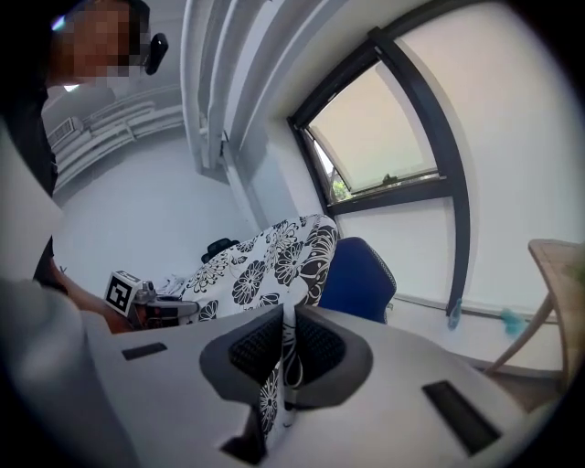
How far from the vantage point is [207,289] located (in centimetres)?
24.4

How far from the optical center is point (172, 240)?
1.315m

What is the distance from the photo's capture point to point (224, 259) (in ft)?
0.949

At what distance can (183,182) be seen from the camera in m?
1.395

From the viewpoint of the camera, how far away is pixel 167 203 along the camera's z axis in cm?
130.9

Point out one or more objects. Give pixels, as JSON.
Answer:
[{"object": "cushion", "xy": [264, 260]}, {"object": "blue backrest", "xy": [361, 275]}]

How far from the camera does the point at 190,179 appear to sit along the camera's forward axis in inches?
56.42

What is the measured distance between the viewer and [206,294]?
0.239 metres

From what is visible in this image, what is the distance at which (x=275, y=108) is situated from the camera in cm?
81.6

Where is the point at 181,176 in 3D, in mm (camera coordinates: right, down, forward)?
(-1403, -709, 1381)
